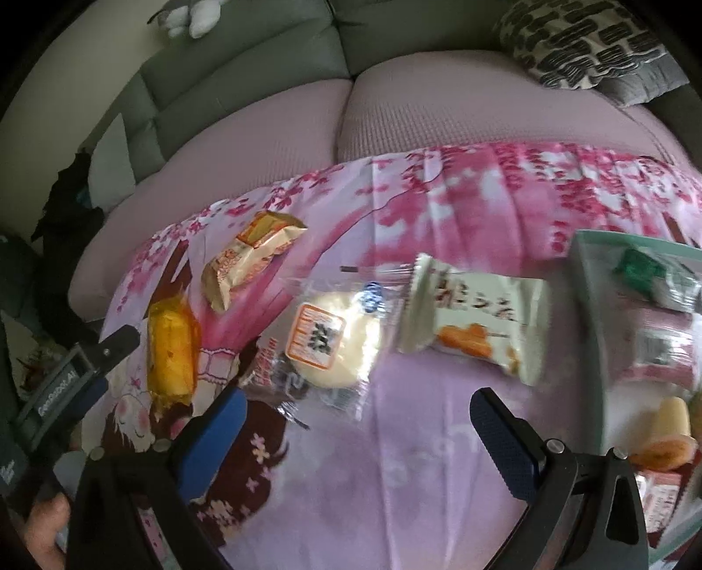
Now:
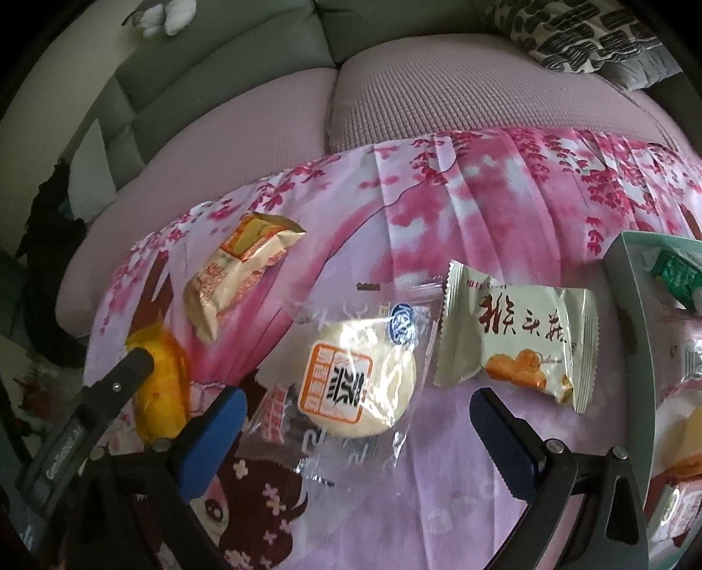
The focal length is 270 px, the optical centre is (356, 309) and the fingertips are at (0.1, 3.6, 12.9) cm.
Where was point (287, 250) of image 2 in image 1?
[292, 242]
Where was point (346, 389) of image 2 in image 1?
[323, 340]
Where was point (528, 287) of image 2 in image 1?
[483, 275]
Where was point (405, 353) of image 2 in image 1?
[373, 319]
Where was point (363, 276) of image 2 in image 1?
[350, 264]
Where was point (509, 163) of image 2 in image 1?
[486, 174]
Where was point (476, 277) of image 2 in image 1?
[439, 266]
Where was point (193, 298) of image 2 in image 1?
[211, 277]
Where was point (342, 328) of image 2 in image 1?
[324, 295]
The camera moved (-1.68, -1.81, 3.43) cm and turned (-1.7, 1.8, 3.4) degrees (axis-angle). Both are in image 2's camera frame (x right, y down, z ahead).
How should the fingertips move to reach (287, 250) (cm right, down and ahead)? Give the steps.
Same point in image 1: (292, 242)
Lens distortion: small
Corrected for the turn = (292, 242) rotated by (1.7, -1.8, -3.4) degrees = (278, 237)
Parallax in y = 237 - 250 = -13 px
Pixels from centre = 237 - 309 = -72 px
Depth = (focal length * move down - pixels from centre * move ahead) / parallax = (270 * (-1.81) - (-72) * 3.43) / (-13) = (-488.7 - (-246.96)) / (-13) = -241.74 / (-13) = 18.6 cm
Right of the camera: about -4.9 cm
Down from the camera: about -4.2 cm
Offset = (right, down, depth) - fingertips = (-4.9, -4.2, 18.6) - (0.1, 3.6, 12.9) = (-5.0, -7.8, 5.7) cm
Between the fingers? no
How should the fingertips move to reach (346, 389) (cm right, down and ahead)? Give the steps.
Same point in image 1: (323, 340)
Lens distortion: small
Corrected for the turn = (323, 340) rotated by (1.7, -1.8, -3.4) degrees = (316, 334)
Parallax in y = 334 - 389 = -55 px
Pixels from centre = 334 - 309 = 25 px
Depth = (focal length * move down - pixels from centre * move ahead) / parallax = (270 * (-1.81) - 25 * 3.43) / (-55) = (-488.7 - 85.75) / (-55) = -574.45 / (-55) = 10.4 cm
Right of the camera = (x - centre x) * depth / focal length = (346 - 356) * 10.4 / 270 = -0.4 cm
Down from the camera = (y - centre y) * depth / focal length = (389 - 309) * 10.4 / 270 = 3.1 cm
Offset = (right, down, depth) - fingertips = (-0.4, 3.1, 10.4) - (0.1, 3.6, 12.9) = (-0.5, -0.5, -2.5) cm
Between the fingers? maybe
